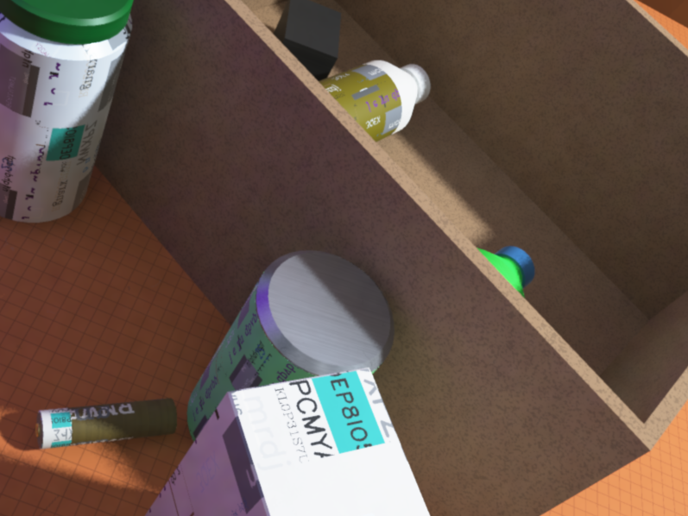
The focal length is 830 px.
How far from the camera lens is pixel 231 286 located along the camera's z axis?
18.40 inches

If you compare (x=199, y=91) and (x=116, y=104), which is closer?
(x=199, y=91)

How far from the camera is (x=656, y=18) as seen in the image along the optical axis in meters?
0.97

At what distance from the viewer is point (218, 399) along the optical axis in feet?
1.30

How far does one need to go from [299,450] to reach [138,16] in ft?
0.84

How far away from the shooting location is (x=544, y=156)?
642mm

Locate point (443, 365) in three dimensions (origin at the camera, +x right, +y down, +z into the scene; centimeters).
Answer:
(4.6, 4.9, 38.1)

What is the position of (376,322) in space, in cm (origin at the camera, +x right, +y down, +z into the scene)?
(1.5, 2.9, 36.9)

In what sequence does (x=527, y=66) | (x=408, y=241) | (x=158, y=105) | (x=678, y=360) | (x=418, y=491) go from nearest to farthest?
(x=418, y=491) → (x=408, y=241) → (x=678, y=360) → (x=158, y=105) → (x=527, y=66)

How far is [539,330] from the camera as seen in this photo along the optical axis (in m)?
0.34

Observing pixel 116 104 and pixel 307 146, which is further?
pixel 116 104

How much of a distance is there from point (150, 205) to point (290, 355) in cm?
18.6

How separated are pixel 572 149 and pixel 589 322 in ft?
0.42

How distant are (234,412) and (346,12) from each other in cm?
51.4

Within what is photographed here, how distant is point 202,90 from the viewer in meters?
0.41

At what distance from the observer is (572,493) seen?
361mm

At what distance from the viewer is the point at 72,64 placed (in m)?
0.38
